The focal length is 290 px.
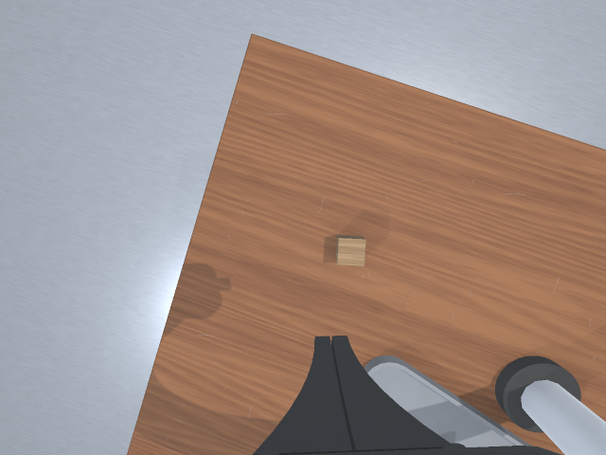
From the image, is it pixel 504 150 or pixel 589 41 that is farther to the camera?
pixel 589 41

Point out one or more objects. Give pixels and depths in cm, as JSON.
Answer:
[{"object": "cube", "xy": [350, 250], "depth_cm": 33.6}]

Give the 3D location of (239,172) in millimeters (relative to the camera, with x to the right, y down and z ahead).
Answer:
(-81, -70, 367)

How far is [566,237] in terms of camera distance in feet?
1.144

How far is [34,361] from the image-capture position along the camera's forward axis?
1.412 meters

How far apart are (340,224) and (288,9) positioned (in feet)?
3.928

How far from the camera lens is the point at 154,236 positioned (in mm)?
1307

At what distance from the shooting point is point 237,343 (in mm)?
390

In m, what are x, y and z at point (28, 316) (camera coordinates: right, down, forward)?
(-1.311, 0.423, 1.389)

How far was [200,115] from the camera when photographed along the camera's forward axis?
1.239 m

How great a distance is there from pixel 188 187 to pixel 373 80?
1.098 metres

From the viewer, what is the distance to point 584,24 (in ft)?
3.637

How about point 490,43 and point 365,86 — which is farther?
point 490,43

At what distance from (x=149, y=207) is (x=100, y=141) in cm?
35.2

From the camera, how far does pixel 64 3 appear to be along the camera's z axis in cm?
122.9

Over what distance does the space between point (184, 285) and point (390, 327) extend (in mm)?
276

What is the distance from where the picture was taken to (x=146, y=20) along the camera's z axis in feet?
3.983

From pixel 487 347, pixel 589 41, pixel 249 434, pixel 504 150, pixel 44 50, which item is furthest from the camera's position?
pixel 44 50
